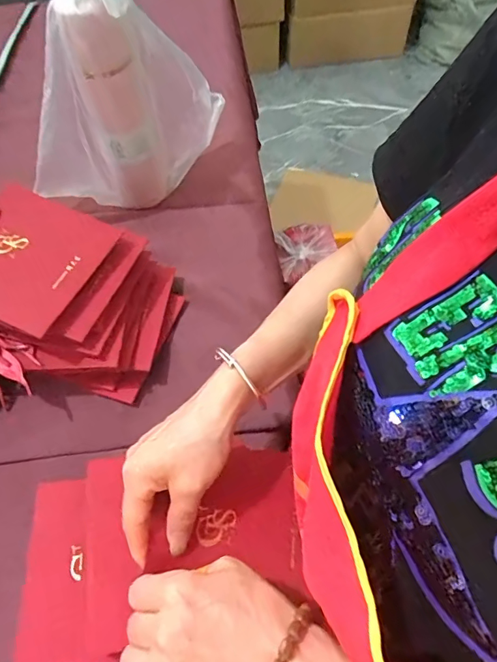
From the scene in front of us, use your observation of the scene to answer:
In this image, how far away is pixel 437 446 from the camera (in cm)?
17.6

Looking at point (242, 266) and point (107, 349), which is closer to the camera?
point (107, 349)

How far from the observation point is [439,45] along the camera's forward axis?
2325mm

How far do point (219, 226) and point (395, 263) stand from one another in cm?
43.0

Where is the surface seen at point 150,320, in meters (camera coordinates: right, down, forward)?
(-0.106, -0.011, 0.482)

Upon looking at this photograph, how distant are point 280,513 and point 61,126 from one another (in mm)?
459

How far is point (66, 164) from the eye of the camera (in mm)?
529

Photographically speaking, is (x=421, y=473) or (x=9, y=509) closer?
(x=421, y=473)

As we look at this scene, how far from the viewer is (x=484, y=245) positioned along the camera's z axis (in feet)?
0.59

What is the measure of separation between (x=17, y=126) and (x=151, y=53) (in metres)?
0.37

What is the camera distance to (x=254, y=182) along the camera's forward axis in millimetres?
643

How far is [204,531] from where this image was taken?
34.1cm

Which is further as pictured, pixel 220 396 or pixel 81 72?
pixel 81 72

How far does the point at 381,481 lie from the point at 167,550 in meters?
0.20

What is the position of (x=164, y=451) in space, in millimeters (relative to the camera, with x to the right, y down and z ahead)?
(-57, 82, 306)

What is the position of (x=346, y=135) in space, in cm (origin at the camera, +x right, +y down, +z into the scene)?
(46.4, -93.1, 210.5)

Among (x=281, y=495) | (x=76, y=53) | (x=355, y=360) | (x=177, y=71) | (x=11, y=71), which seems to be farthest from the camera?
(x=11, y=71)

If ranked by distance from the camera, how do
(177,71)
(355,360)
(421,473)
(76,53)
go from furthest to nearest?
(177,71)
(76,53)
(355,360)
(421,473)

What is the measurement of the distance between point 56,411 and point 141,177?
328 millimetres

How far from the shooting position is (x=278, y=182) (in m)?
1.96

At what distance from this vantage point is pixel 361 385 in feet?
0.68

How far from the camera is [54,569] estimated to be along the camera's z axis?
1.283ft

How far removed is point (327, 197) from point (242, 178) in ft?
4.44
